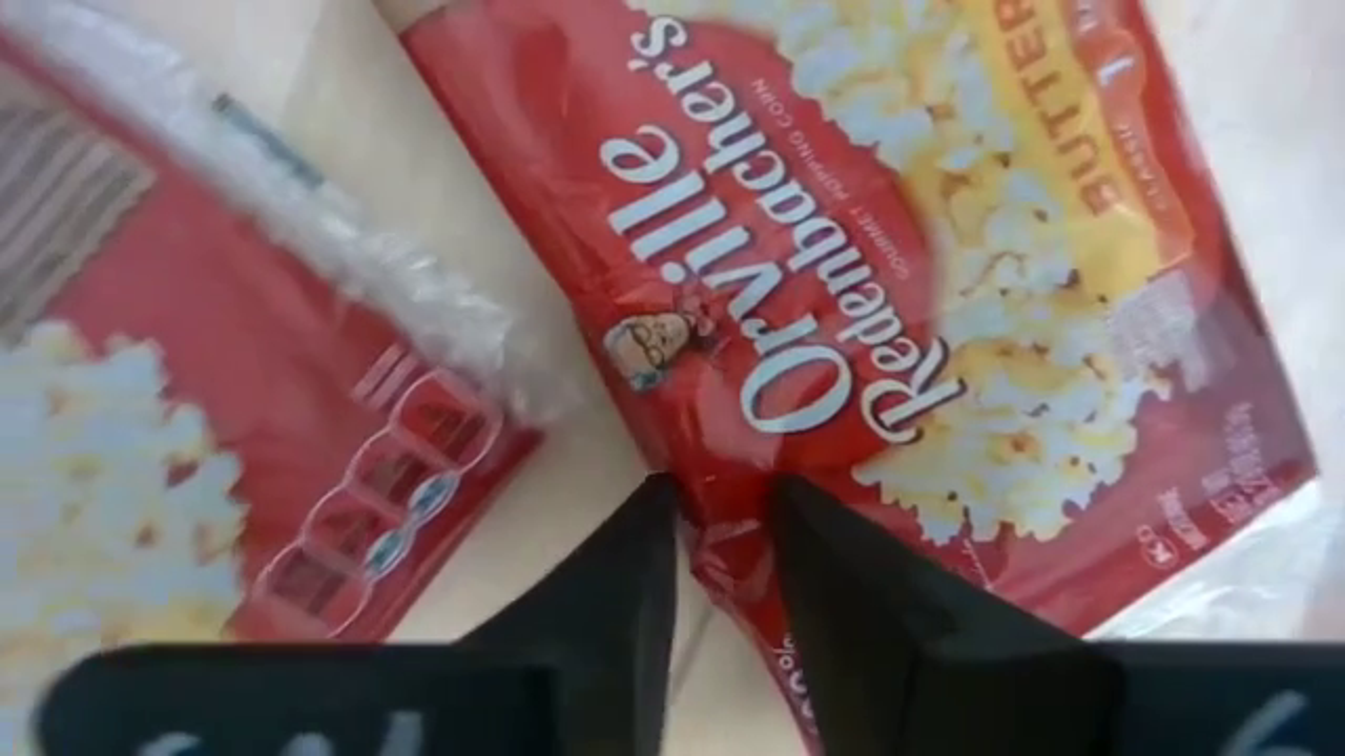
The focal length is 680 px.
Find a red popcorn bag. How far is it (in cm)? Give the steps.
Location: (862, 202)
Endpoints: (610, 386), (1168, 76)
Size in pixels = sqrt((1168 - 610)**2 + (386 - 76)**2) = 638 px
Actual size ~ 9.6 cm
Distance = focal length * actual size / size in pixels = 680 * 9.6 / 638 = 10.2 cm
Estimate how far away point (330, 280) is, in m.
0.09
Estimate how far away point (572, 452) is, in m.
0.11
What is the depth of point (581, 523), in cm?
10.9
